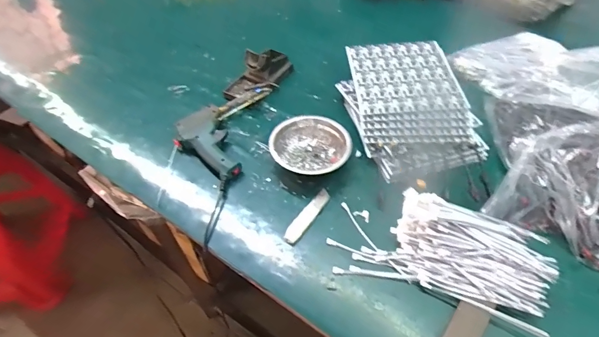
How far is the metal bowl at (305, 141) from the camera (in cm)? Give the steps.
Edge pixels: (268, 145), (352, 145)
Actual size: about 14.1 cm
Size in pixels = 352 - 268 = 84 px
Focal length: about 380 px
Depth = focal length * actual size / size in pixels = 380 * 14.1 / 84 = 63.8 cm
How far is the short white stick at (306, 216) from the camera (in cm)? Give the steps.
Edge pixels: (327, 191), (286, 242)
Actual size: about 9.8 cm
Size in pixels = sqrt((327 - 286)^2 + (242 - 191)^2) = 65 px
Depth = focal length * actual size / size in pixels = 380 * 9.8 / 65 = 57.3 cm
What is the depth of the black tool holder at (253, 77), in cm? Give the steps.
Edge pixels: (226, 88), (292, 71)
Actual size: about 13.6 cm
Size in pixels = sqrt((292 - 226)^2 + (88 - 71)^2) = 68 px
Depth = focal length * actual size / size in pixels = 380 * 13.6 / 68 = 76.0 cm
